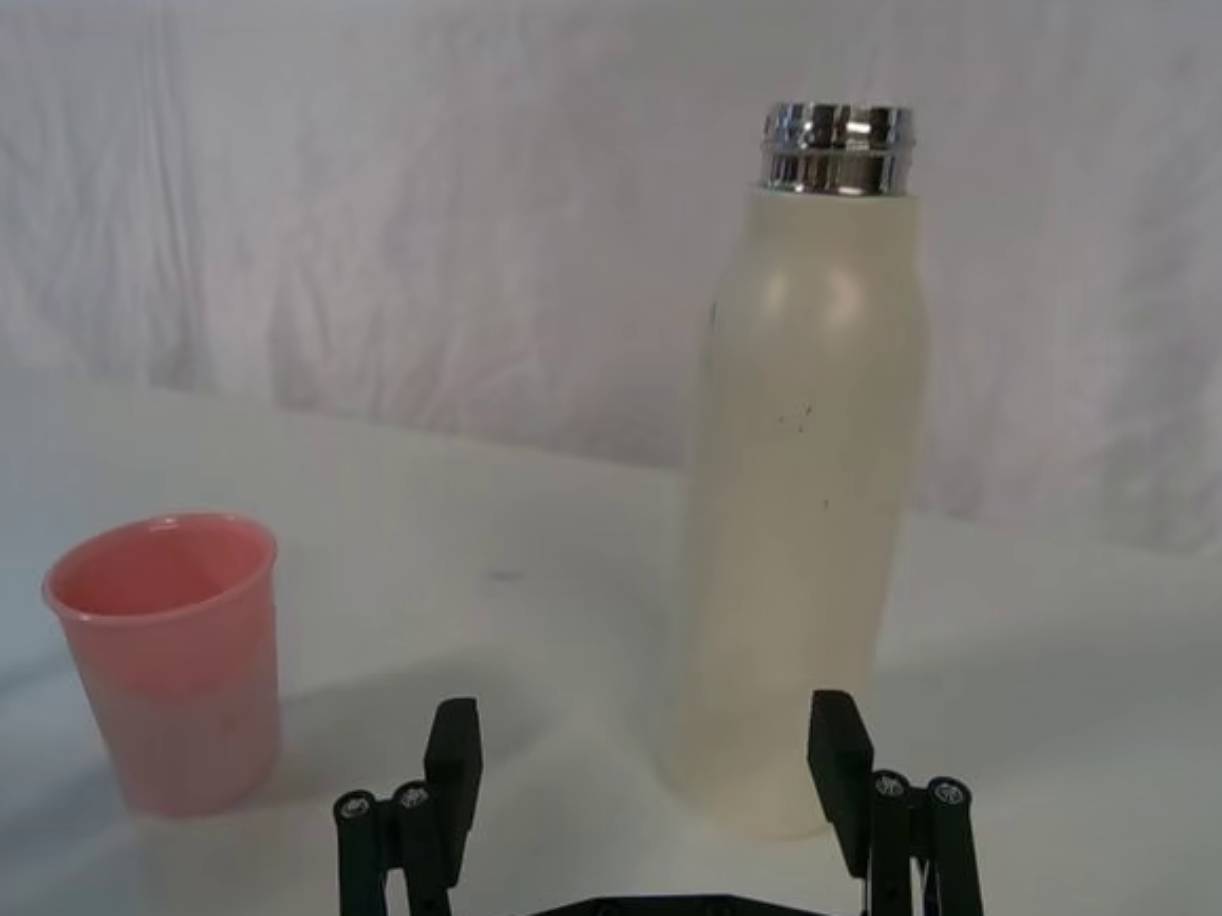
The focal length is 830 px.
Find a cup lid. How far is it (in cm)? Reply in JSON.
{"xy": [167, 659], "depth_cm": 24.4}
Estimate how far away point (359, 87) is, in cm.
60.3
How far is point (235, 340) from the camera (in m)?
0.718
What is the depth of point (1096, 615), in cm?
40.4
